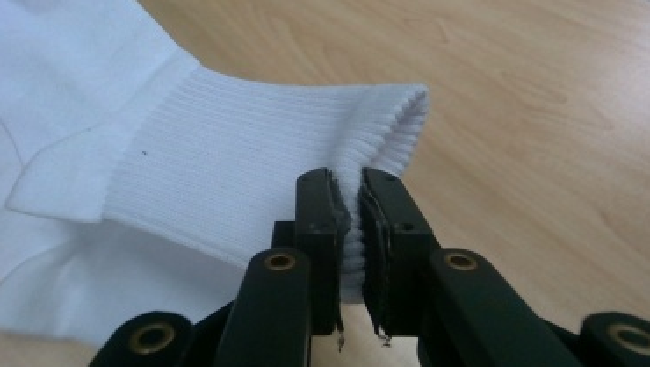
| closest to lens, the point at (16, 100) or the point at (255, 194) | point at (255, 194) |
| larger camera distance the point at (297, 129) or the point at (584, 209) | point at (584, 209) |
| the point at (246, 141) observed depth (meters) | 0.138 |
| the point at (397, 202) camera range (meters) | 0.086 |
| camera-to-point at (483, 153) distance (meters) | 0.197 |
